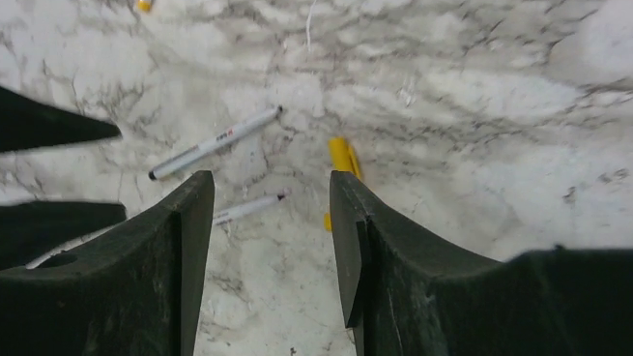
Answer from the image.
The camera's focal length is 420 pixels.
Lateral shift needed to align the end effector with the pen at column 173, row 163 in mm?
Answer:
For the pen at column 173, row 163: 83 millimeters to the left.
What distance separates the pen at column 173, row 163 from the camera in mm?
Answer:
323 millimeters or so.
